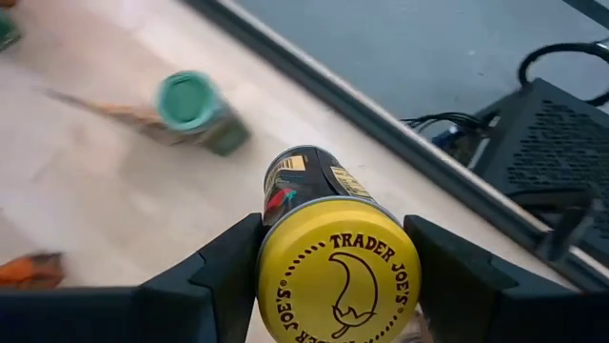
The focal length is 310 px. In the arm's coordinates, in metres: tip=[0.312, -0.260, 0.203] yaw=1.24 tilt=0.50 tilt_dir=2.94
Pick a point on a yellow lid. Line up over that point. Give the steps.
Yellow lid: at (339, 267)
Going straight down, the gripper lands at: (335, 224)
Error right in the picture ≈ 0.000 m
Error up in the picture ≈ -0.009 m
Picture right, in the arm's axes = (cos(yaw), sin(yaw)) = (cos(1.24), sin(1.24)) = (0.325, 0.946)
Picture up, in the arm's axes = (-sin(yaw), cos(yaw)) = (-0.946, 0.325)
Move = error right × picture right + error up × picture up = 0.000 × (0.325, 0.946) + (-0.009) × (-0.946, 0.325) = (0.009, -0.003) m
New position = tip + move = (0.312, -0.260) + (0.009, -0.003) = (0.321, -0.263) m
Distance to move = √(0.009² + (-0.003)²) = 0.009 m
Already lined up (within 0.02 m)? 0.009 < 0.02, so yes
